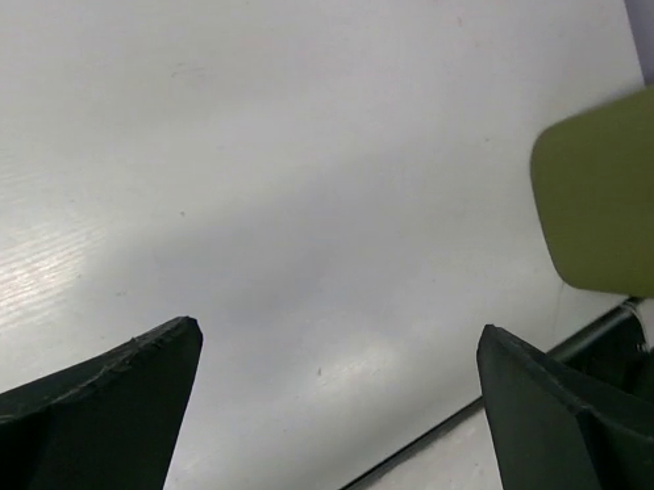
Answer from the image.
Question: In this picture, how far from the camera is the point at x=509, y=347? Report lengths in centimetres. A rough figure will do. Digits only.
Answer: 12

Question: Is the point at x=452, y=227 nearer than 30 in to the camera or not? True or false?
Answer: True

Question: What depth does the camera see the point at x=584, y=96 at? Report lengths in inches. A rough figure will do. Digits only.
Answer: 24

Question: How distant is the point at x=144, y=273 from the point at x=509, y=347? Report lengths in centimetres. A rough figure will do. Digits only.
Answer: 34

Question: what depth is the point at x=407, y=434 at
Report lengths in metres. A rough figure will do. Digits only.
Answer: 0.49

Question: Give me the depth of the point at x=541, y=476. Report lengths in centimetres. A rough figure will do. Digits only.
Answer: 9

